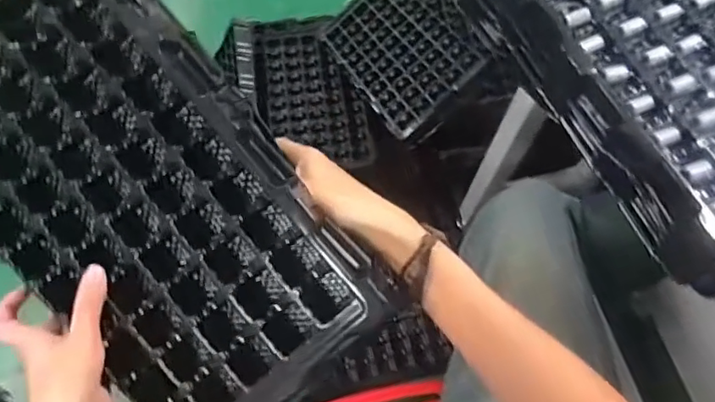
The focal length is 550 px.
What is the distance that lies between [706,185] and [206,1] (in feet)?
4.957

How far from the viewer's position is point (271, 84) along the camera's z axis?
1.130m

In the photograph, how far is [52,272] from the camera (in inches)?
16.70

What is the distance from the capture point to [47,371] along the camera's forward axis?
0.389 m

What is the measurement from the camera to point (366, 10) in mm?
1106

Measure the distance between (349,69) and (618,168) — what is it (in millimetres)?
730

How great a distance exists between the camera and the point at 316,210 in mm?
403

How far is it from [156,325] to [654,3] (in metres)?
0.487

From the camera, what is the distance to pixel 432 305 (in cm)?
41.2

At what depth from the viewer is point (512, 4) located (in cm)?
47.7

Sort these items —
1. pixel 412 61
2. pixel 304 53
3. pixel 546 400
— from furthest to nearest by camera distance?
pixel 304 53 > pixel 412 61 > pixel 546 400

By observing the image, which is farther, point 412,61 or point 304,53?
point 304,53

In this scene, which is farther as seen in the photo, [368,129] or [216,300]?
[368,129]

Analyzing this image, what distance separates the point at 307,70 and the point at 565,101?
777 millimetres

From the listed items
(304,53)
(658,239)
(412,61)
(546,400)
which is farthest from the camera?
(304,53)

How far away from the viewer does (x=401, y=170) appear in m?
1.089

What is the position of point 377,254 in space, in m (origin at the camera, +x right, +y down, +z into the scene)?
(0.015, 0.039, 0.418)

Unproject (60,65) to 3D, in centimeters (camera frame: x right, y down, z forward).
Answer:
(-21.8, -10.1, 40.2)

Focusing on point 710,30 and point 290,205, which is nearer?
point 290,205

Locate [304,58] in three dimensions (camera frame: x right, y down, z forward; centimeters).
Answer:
(-11.4, -30.8, 116.1)

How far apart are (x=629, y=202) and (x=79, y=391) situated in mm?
423

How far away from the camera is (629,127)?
1.349 ft

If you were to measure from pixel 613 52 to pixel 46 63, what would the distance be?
441 millimetres
